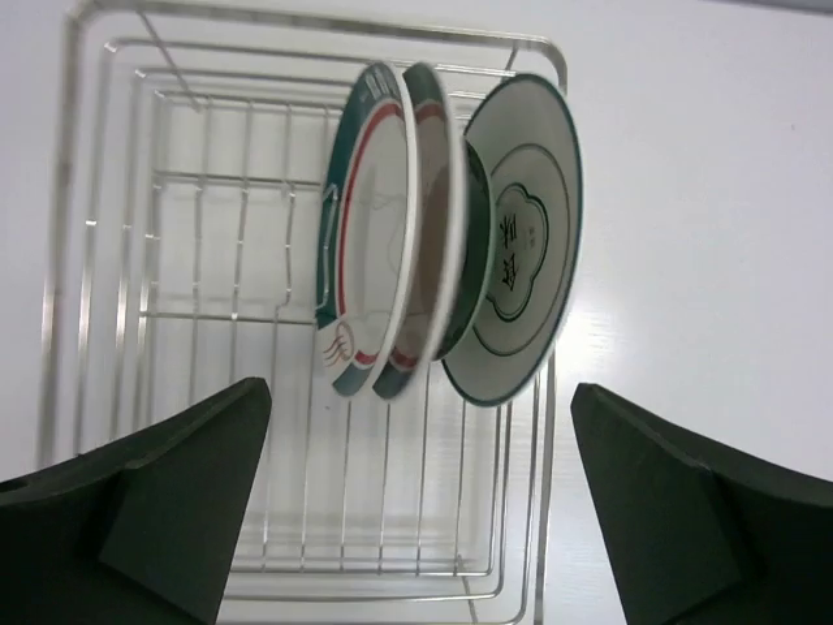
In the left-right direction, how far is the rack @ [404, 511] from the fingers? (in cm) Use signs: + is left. +1.4
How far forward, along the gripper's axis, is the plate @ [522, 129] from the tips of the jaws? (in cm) 20.0
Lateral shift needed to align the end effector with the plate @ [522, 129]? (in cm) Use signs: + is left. -6.2
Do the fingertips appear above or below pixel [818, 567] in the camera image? above
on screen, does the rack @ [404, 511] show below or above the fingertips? below
